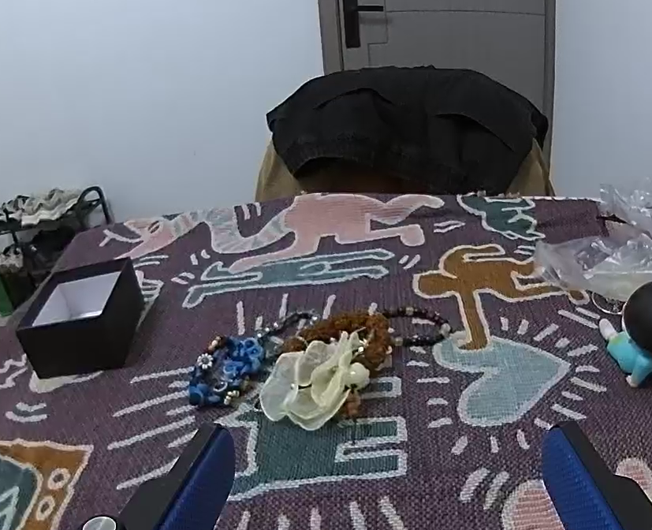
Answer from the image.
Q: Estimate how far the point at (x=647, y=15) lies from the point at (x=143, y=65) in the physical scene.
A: Approximately 1.762 metres.
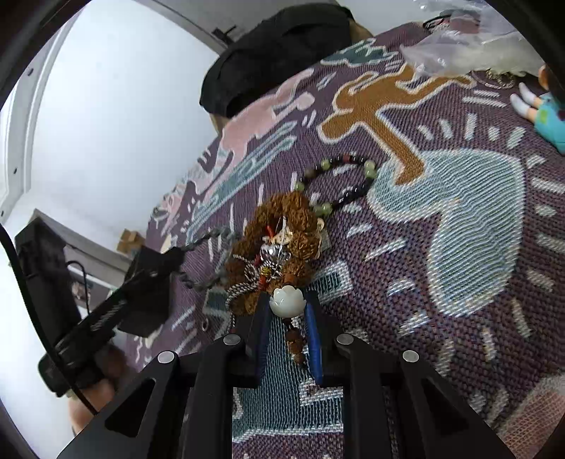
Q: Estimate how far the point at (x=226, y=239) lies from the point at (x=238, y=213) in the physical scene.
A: Approximately 0.033 metres.
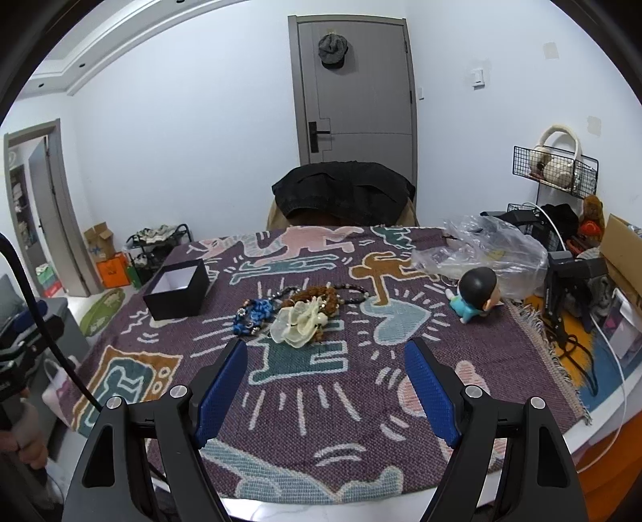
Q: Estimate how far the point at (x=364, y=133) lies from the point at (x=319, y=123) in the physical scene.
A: Approximately 0.336 metres.
